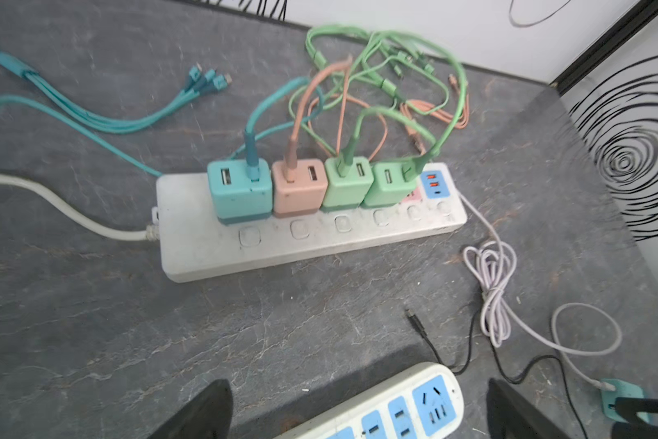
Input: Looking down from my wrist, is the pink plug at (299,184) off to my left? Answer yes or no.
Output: Yes
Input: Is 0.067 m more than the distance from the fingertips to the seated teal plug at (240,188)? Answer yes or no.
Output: No
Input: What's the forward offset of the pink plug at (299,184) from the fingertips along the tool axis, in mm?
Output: 137 mm
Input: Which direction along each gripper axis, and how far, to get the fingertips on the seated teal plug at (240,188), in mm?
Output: Left 81 mm, up 29 mm, forward 118 mm
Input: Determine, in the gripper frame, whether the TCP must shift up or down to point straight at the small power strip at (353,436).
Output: Down
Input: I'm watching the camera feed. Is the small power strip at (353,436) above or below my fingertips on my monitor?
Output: Below
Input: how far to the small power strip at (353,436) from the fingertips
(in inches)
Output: 5.5 in
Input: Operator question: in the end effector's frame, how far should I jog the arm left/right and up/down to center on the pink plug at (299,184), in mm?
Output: Left 45 mm, up 25 mm
